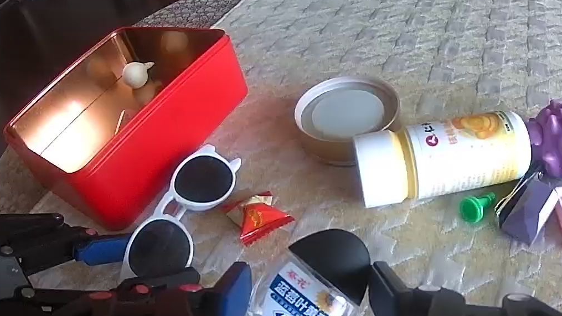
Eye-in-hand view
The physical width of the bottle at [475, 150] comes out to 0.042 metres.
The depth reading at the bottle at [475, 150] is 0.223 metres.
